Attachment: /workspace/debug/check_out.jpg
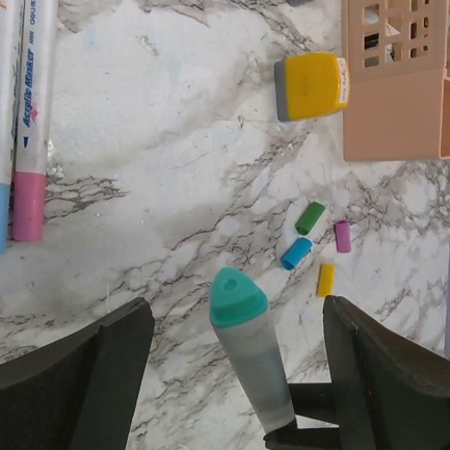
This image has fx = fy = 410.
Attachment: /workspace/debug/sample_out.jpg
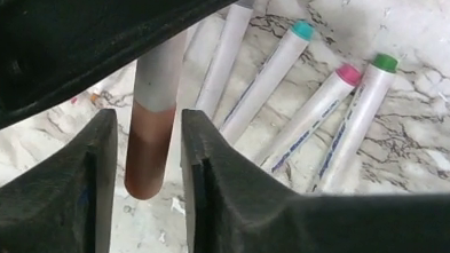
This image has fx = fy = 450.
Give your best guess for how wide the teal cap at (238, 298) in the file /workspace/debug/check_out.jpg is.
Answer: 0.012 meters
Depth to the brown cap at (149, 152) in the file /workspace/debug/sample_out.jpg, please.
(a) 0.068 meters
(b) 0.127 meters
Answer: b
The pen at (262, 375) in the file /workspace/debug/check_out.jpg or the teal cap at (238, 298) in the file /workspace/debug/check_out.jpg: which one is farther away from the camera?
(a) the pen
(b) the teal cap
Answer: a
